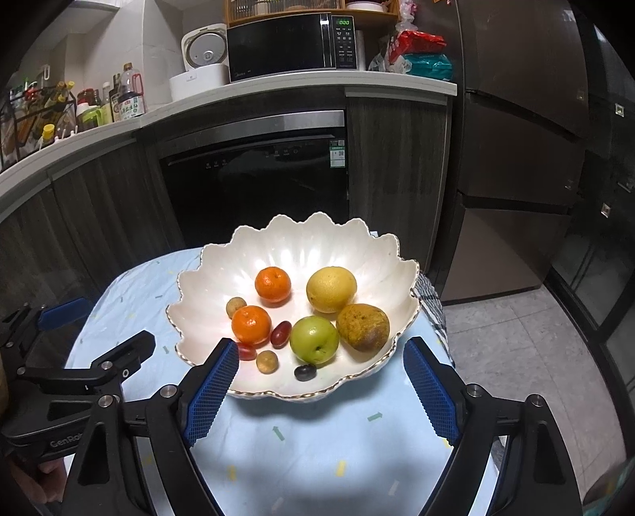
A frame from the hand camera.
nearer the camera? the mandarin near (250, 325) or the dark dishwasher near (258, 178)
The mandarin.

Which one is more distant from the lens: the yellow citrus near (331, 289) or the dark grape near (305, 372)?
The yellow citrus.

Say which is more distant from the camera: the scalloped white bowl near (301, 246) or the red grape near (246, 350).
The scalloped white bowl.

Which is farther from the spot the photo was taken from, point (257, 441) or the small tan round fruit near (266, 362)?
The small tan round fruit near (266, 362).

Depth comparison between the green apple near (314, 340) and point (263, 236): which is farther?
Point (263, 236).

Checking: how far is the brown pear near (362, 327) from my camera right now?
217 millimetres.

